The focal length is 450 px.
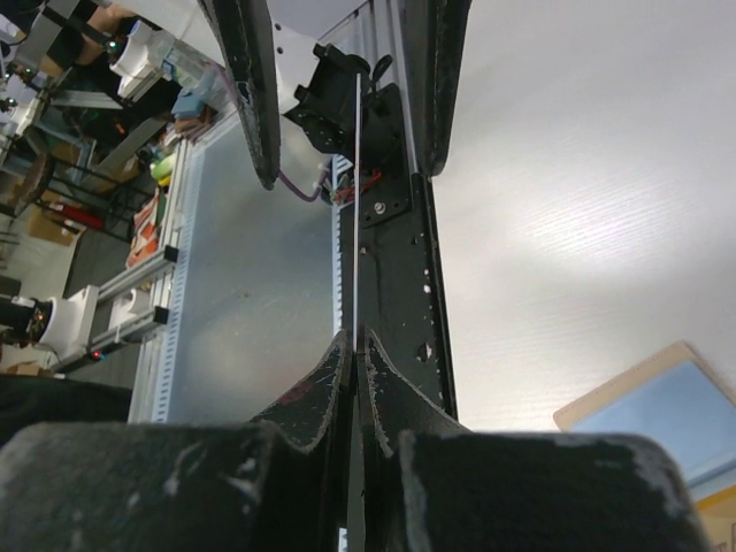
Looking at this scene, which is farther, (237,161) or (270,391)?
(237,161)

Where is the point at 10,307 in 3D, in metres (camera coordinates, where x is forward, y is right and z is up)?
(0.878, -0.704, -0.055)

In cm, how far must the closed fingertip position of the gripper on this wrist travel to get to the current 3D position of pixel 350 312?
35.8

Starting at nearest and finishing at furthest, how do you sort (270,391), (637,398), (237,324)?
(637,398) < (270,391) < (237,324)

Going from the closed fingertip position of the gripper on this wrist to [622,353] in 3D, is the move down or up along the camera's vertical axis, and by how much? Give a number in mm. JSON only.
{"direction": "down", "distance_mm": 34}

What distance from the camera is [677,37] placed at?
0.374 meters

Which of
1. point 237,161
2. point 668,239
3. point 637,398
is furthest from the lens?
point 237,161

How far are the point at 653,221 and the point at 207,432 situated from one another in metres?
0.389

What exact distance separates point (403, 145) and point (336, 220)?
123mm

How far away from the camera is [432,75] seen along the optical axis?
0.353ft

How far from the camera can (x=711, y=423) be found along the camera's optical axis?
0.915 feet

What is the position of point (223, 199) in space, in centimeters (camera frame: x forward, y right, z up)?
(78.2, -25.1, 14.0)

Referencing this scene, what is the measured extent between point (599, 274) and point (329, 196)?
0.353 metres

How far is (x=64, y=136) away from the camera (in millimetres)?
3270

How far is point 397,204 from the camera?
1.675 feet

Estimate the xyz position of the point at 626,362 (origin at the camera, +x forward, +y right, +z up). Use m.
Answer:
(0.324, 0.187, -0.060)

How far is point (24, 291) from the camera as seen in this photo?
4.260 metres

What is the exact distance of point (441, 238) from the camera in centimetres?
46.7

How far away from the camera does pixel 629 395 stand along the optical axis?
31.2 centimetres

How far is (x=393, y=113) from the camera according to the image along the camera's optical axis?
1.846 feet

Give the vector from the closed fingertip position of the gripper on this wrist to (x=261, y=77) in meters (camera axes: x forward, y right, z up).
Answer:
(-0.040, -0.022, 0.069)

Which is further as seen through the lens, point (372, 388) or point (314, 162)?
point (314, 162)

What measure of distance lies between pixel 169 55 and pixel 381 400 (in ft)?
2.863

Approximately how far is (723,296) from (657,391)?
7.8 centimetres

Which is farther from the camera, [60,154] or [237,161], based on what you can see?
[60,154]

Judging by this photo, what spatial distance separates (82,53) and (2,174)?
8.208 feet

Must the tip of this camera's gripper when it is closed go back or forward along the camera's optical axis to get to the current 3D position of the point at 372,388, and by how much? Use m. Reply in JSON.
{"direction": "back", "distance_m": 0.055}
